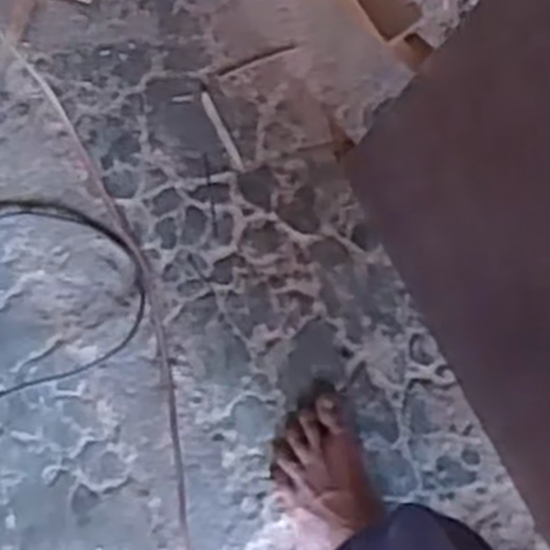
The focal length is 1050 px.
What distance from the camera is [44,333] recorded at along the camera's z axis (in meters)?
1.211

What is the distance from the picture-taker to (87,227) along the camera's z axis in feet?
3.970

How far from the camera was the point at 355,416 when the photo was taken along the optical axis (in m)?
1.220

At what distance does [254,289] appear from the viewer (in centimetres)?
122.8

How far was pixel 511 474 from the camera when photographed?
3.911 feet

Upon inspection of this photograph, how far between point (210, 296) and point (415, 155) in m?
0.381

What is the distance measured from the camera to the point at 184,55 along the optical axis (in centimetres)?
122.3

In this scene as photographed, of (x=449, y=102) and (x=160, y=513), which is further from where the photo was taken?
(x=160, y=513)

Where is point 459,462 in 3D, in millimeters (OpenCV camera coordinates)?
(205, 206, 1222)

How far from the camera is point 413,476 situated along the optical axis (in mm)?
1223

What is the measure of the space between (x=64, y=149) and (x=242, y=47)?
0.242m

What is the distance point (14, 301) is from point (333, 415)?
386mm

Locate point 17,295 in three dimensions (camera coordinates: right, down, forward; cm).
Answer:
(-29.7, 2.3, 121.2)

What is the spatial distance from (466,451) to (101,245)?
0.472 m

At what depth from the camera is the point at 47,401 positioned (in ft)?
3.954

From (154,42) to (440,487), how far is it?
1.983ft

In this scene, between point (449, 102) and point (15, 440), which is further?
point (15, 440)

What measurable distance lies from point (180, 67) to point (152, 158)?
11.3cm

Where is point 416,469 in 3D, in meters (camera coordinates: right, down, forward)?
(0.158, 0.215, 1.224)

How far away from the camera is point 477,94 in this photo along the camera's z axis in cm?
73.2
